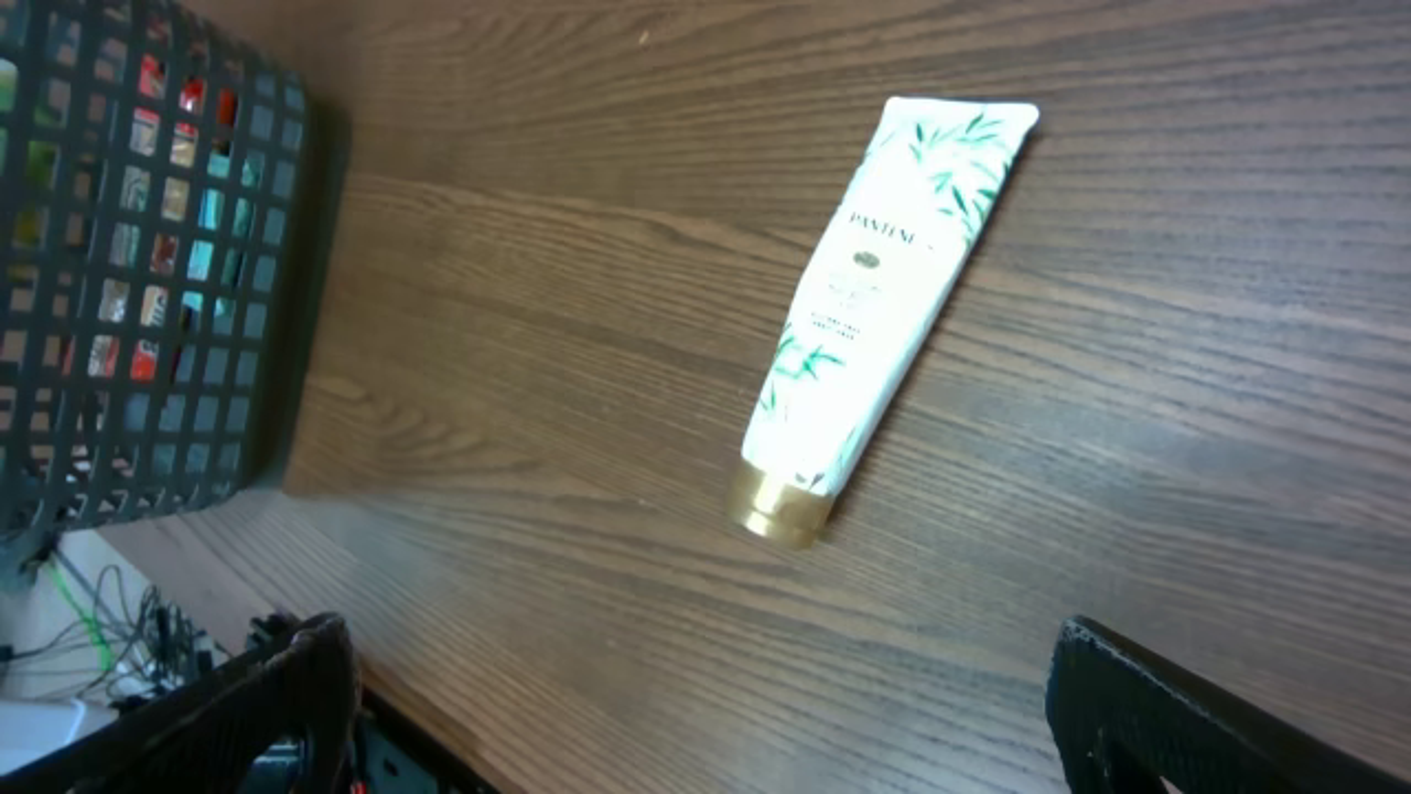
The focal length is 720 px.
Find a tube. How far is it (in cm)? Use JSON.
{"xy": [929, 179], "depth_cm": 31.3}
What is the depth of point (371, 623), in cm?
52.0
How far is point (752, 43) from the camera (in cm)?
39.2
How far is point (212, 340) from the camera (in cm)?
51.4
